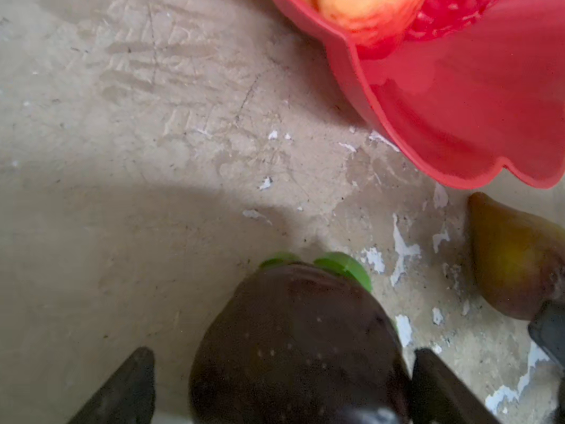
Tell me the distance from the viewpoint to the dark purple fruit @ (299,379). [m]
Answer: About 0.084 m from the camera.
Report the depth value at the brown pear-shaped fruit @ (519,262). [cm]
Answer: 18.0 cm.
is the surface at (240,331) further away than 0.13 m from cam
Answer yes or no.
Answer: no
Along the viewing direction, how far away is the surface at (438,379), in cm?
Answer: Looks like 8.5 cm.
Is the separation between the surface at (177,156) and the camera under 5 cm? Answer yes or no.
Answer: no
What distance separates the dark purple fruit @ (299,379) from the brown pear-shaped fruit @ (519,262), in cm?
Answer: Approximately 14.8 cm.
